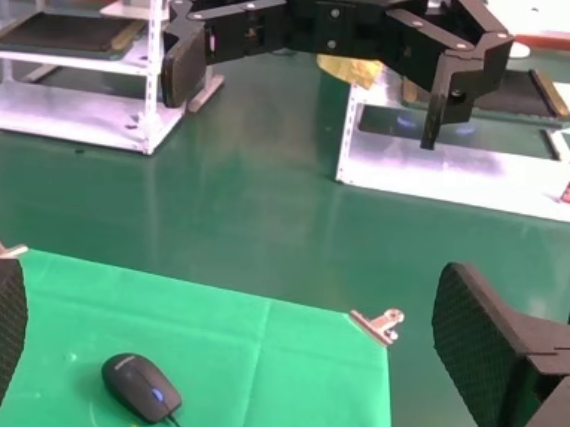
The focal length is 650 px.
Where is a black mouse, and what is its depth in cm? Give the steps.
Position in the image: (134, 378)
Opposite edges: (111, 358), (168, 415)
Apparent size = √((168 - 111)² + (415 - 358)²) = 81 px
Actual size ≈ 9.4 cm
Depth = focal length × actual size / apparent size = 650 × 9.4 / 81 = 75.4 cm
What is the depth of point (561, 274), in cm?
201.4
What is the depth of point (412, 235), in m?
2.17
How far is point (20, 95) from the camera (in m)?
2.96
